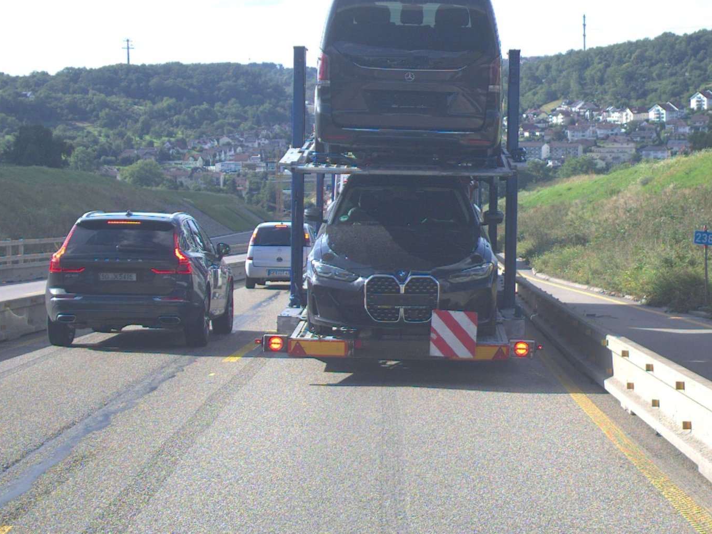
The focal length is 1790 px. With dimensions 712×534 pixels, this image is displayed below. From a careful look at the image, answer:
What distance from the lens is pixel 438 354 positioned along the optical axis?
16.4 meters

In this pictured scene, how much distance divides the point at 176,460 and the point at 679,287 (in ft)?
78.2

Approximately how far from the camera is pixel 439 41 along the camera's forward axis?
16.8 meters

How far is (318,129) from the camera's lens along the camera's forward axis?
65.2 ft

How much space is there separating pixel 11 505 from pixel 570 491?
313 cm

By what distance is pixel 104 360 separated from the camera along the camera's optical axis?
758 inches

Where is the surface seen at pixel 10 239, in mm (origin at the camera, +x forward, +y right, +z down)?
(56910, -10940, -857)

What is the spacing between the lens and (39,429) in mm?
12854

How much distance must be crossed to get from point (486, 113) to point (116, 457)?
260 inches

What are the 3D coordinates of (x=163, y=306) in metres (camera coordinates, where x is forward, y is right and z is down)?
(20.34, -2.18, 0.45)

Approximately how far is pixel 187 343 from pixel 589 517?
13.1 metres

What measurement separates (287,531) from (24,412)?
563 centimetres

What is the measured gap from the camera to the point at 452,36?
16.8m

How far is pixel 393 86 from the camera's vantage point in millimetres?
16884

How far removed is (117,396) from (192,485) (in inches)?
202

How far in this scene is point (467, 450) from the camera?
472 inches

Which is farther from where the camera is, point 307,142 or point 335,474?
point 307,142

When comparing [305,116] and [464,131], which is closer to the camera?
[464,131]

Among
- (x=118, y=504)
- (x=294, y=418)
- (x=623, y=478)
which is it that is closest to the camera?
(x=118, y=504)

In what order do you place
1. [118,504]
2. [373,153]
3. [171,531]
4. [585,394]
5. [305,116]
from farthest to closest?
[305,116]
[373,153]
[585,394]
[118,504]
[171,531]

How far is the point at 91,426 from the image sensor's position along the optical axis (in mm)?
13193

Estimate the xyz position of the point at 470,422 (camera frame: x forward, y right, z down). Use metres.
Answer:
(13.67, 0.88, 1.18)

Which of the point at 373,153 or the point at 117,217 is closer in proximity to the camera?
the point at 373,153
